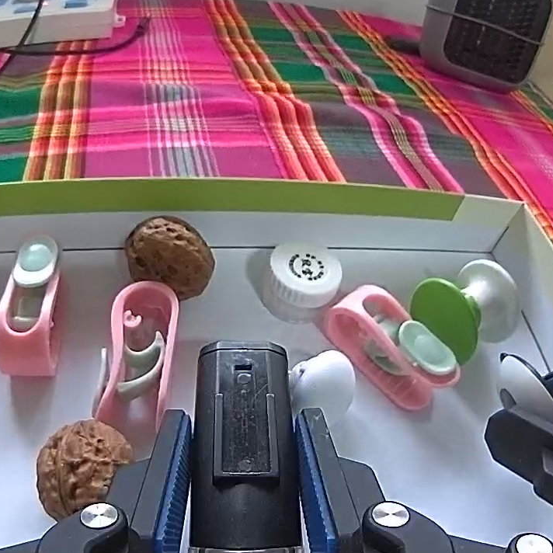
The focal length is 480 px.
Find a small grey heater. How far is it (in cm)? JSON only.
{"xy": [486, 15], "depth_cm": 31.4}
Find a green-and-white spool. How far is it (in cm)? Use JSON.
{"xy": [463, 311], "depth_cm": 15.3}
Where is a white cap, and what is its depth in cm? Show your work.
Location: (297, 283)
Edges: (259, 273), (339, 291)
Size in the image = sqrt((339 - 259)^2 + (291 - 273)^2) = 82 px
Actual size ≈ 2.9 cm
Distance from the camera = focal length * actual size / size in the image = 480 * 2.9 / 82 = 17.0 cm
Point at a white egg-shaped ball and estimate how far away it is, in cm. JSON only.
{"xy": [323, 384], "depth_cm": 13.6}
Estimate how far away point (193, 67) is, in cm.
29.7
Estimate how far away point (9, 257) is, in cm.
17.5
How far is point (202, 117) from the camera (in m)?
0.26
